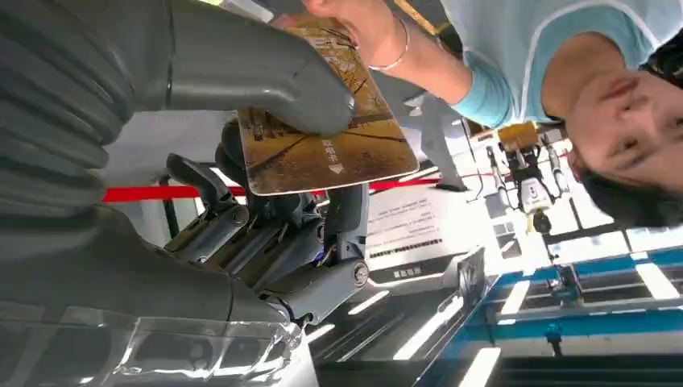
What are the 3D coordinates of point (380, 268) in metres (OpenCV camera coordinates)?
(0.778, 1.424, 6.911)

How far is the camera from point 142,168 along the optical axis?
3.076 m

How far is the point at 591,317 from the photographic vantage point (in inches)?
133.56

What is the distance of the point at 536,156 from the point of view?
360.2 cm

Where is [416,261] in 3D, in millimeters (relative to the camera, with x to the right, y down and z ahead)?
(1402, 1215, 6473)

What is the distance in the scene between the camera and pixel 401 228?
21.807 ft

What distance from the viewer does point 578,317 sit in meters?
3.464

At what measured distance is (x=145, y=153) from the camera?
2.824m

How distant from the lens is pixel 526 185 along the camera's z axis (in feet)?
11.833

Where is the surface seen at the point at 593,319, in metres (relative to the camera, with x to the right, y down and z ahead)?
(2.455, 1.204, 3.363)

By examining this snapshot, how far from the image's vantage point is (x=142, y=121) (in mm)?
2349

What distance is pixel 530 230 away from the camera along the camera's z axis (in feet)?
11.863
